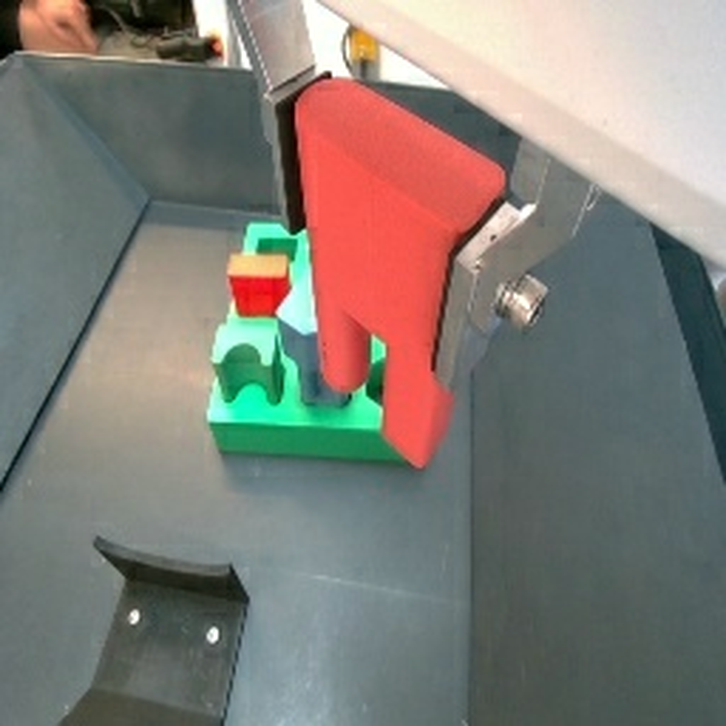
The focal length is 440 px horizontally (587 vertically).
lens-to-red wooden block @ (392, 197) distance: 0.12 m
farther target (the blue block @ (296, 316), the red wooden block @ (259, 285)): the red wooden block
